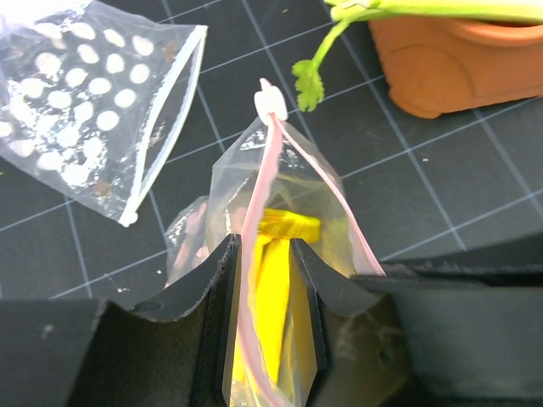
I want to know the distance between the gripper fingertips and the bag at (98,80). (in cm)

43.5

